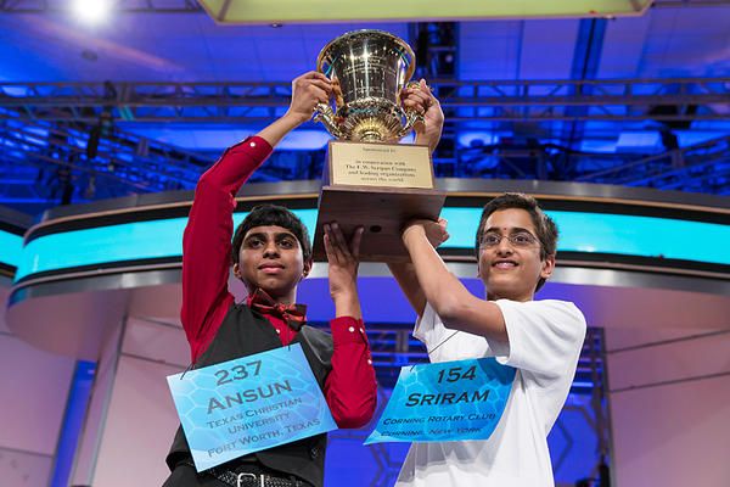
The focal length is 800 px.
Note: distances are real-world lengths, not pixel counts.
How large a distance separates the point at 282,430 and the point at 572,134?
9774mm

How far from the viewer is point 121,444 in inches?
241

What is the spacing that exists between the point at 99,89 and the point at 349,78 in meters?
8.65

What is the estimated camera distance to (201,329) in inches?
82.4

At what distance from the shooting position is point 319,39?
855cm

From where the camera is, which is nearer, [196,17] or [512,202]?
[512,202]

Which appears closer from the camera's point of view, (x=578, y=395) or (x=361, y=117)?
(x=361, y=117)

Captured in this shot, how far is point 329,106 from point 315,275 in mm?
2732

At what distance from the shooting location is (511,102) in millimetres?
9055

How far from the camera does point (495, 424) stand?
1768 millimetres

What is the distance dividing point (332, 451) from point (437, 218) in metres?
6.24

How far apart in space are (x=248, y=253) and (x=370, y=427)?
19.3ft

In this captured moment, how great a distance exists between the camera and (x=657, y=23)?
8172mm

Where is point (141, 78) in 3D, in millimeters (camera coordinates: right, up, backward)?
(-2762, 2039, -9836)

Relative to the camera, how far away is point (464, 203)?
493cm

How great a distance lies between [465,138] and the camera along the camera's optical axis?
11211 mm

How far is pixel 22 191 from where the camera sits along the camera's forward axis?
1294 cm

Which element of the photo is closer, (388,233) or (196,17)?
(388,233)

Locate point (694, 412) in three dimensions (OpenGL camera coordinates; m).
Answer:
(2.41, -1.23, -5.82)

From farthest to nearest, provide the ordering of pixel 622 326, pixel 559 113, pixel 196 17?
pixel 559 113, pixel 196 17, pixel 622 326

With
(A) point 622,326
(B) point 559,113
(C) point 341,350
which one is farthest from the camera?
(B) point 559,113

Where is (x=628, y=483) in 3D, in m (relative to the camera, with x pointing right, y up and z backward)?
(1.95, -1.78, -5.89)

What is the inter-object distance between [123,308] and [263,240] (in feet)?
13.9
